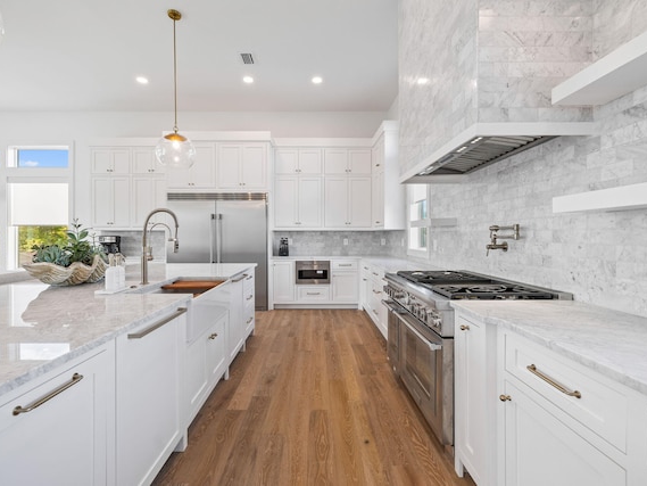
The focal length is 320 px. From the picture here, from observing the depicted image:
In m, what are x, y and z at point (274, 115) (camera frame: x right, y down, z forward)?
(-0.88, -2.26, 5.61)

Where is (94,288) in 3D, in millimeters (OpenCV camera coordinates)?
(-1371, 273, 1861)

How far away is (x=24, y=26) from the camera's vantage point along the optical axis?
328cm

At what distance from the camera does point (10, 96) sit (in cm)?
485

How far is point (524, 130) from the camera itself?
5.03 ft

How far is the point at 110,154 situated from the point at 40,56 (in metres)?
1.58

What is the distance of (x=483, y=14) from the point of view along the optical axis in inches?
60.6

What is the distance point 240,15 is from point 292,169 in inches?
94.8

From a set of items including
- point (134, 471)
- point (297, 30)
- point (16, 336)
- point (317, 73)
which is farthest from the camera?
point (317, 73)

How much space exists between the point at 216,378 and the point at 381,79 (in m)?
4.24

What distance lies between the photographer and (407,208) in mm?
4661

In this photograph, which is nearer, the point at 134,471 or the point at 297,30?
the point at 134,471

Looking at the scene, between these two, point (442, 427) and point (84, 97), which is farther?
point (84, 97)

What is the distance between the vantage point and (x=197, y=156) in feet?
16.5

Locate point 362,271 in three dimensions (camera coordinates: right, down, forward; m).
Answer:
(0.60, 0.45, 4.97)

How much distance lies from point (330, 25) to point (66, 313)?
3.48 metres

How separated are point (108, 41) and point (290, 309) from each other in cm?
417

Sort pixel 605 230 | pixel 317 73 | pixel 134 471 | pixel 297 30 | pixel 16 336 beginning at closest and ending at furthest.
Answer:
pixel 16 336 < pixel 134 471 < pixel 605 230 < pixel 297 30 < pixel 317 73

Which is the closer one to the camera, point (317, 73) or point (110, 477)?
point (110, 477)

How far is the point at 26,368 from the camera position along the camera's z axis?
28.5 inches

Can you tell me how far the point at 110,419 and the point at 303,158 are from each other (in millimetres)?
4708

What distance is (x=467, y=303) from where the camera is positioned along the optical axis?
155 cm

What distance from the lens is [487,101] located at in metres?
1.55
